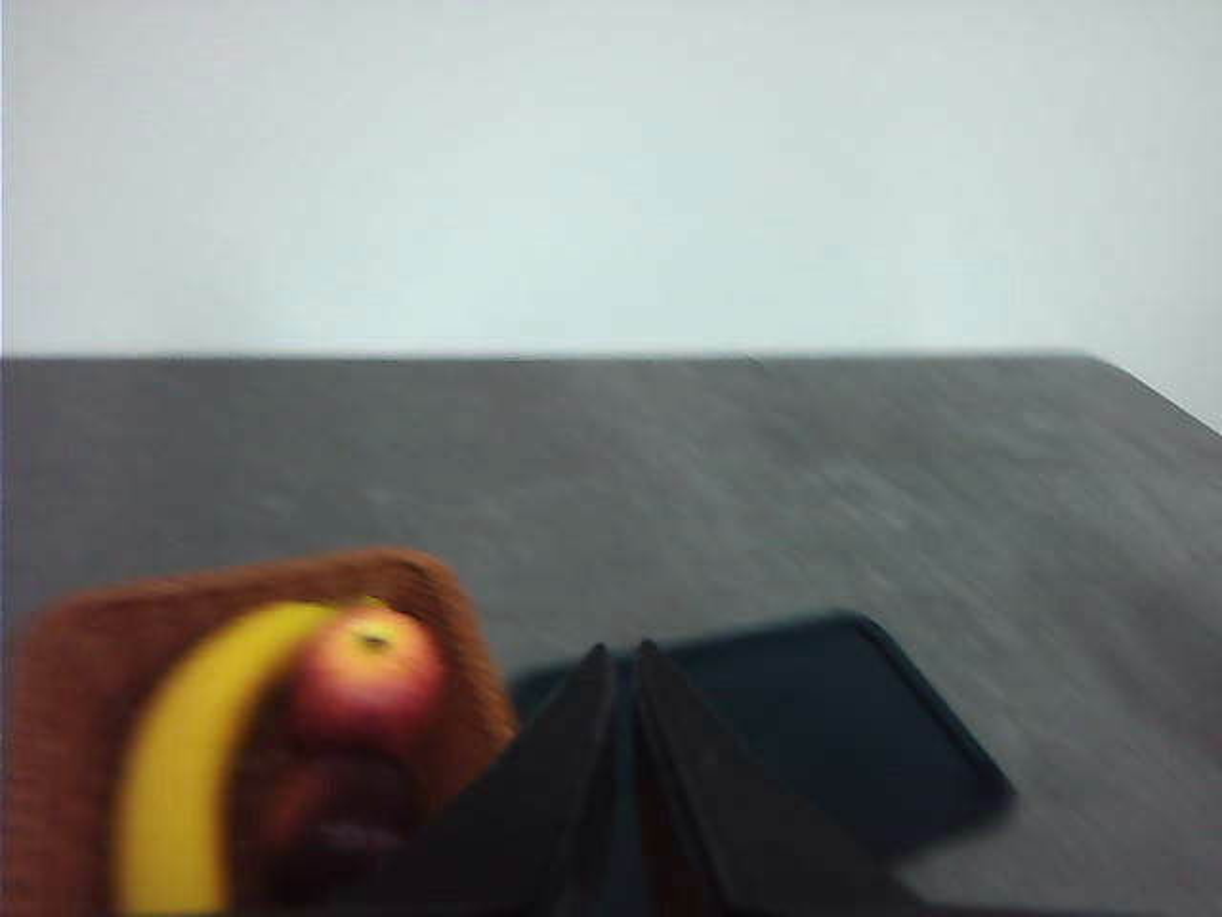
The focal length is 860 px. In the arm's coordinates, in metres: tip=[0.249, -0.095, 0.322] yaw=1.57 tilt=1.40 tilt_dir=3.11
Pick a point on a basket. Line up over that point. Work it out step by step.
Basket: at (96, 652)
Going straight down, the gripper lands: below the image
Gap right in the image ≈ -0.208 m
Gap up in the image ≈ 0.214 m
Image right, in the arm's axes = (cos(yaw), sin(yaw)) = (cos(1.57), sin(1.57)) = (0.001, 1.000)
Image up, in the arm's axes = (-sin(yaw), cos(yaw)) = (-1.000, 0.001)
Move = gap right × image right + gap up × image up = -0.208 × (0.001, 1.000) + 0.214 × (-1.000, 0.001) = (-0.214, -0.208) m
New position = tip + move = (0.249, -0.095) + (-0.214, -0.208) = (0.035, -0.303) m
Distance to move = √((-0.214)² + (-0.208)²) = 0.298 m
Lined up to begin with (within 0.02 m)? 0.298 ≥ 0.02, so no
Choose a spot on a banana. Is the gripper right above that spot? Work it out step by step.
Banana: at (182, 747)
Going straight down, the gripper lands: below the image
Gap right in the image ≈ -0.148 m
Gap up in the image ≈ 0.164 m
Image right, in the arm's axes = (cos(yaw), sin(yaw)) = (cos(1.57), sin(1.57)) = (0.001, 1.000)
Image up, in the arm's axes = (-sin(yaw), cos(yaw)) = (-1.000, 0.001)
Move = gap right × image right + gap up × image up = -0.148 × (0.001, 1.000) + 0.164 × (-1.000, 0.001) = (-0.164, -0.148) m
New position = tip + move = (0.249, -0.095) + (-0.164, -0.148) = (0.085, -0.243) m
Distance to move = √((-0.164)² + (-0.148)²) = 0.221 m
Lined up (within 0.02 m)? 0.221 ≥ 0.02, so no
